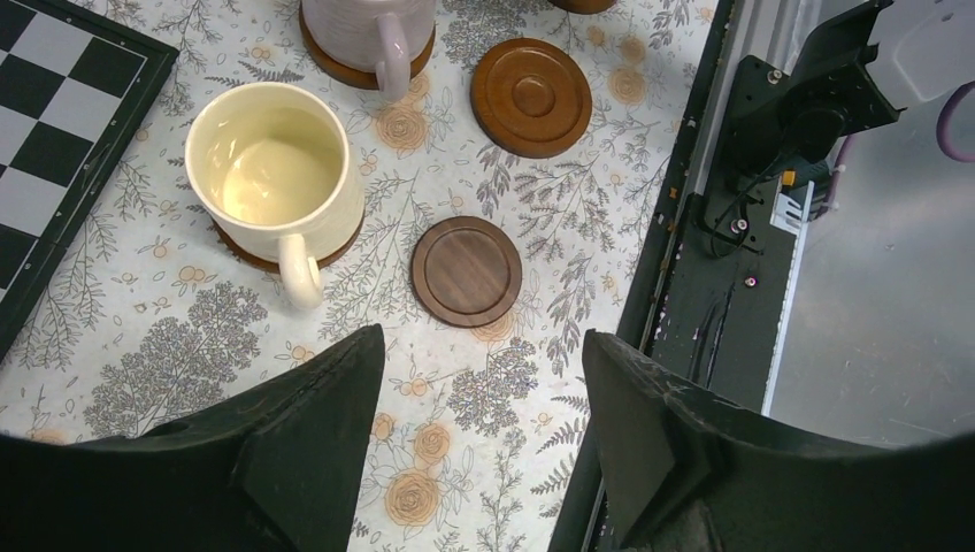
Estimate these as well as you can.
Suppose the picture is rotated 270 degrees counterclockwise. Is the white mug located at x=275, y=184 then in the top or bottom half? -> Top.
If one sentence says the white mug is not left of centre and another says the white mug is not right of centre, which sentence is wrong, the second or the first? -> The first.
